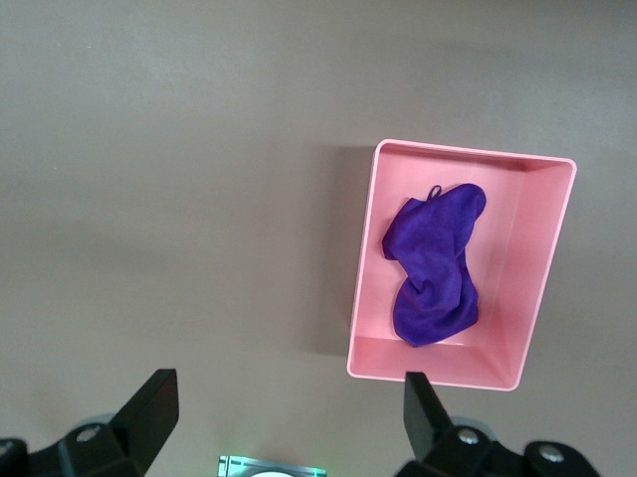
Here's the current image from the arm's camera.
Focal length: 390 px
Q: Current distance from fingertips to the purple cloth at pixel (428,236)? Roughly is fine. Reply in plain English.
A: 0.43 meters away.
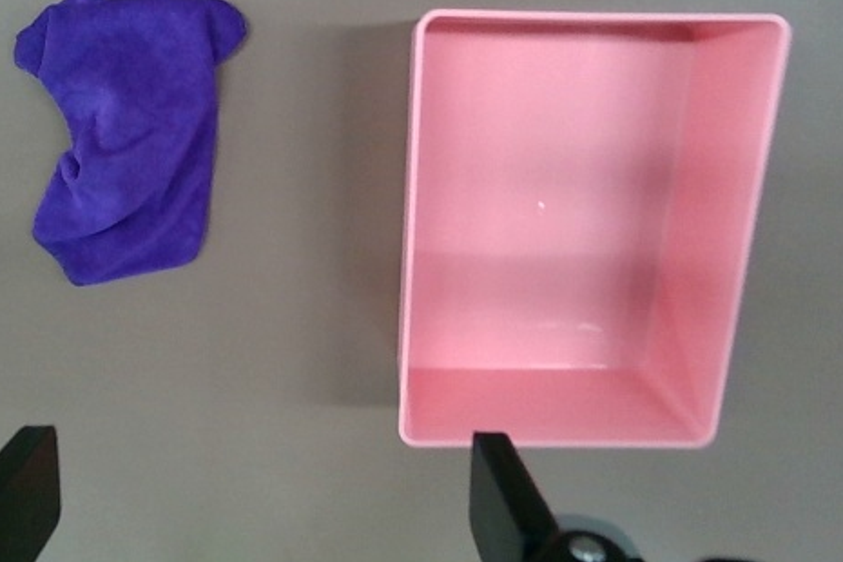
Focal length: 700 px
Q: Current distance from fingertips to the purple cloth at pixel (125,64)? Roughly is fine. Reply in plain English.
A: 0.42 meters away.
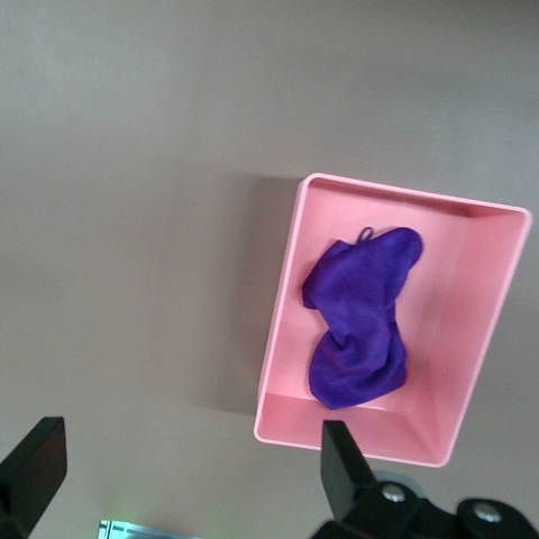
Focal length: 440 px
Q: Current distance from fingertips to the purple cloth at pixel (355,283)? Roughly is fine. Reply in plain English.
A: 0.42 meters away.
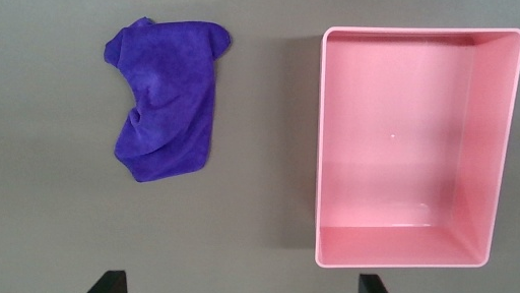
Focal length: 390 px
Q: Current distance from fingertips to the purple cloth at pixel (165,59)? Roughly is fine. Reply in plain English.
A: 0.44 meters away.
